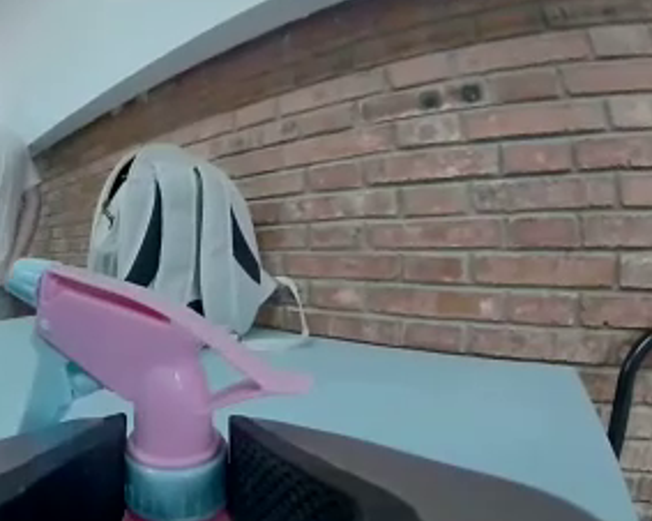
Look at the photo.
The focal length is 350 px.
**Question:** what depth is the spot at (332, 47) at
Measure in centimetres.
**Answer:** 70.1 centimetres, roughly.

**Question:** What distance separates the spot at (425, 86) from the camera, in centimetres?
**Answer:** Somewhere near 64.5 centimetres.

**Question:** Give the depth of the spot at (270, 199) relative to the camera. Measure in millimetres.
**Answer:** Roughly 787 millimetres from the viewpoint.

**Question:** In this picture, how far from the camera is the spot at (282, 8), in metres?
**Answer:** Somewhere near 0.629 metres.

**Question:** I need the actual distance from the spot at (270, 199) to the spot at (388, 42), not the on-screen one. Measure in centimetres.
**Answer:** Somewhere around 40.8 centimetres.

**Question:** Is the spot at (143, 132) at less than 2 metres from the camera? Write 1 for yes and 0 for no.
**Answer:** 1

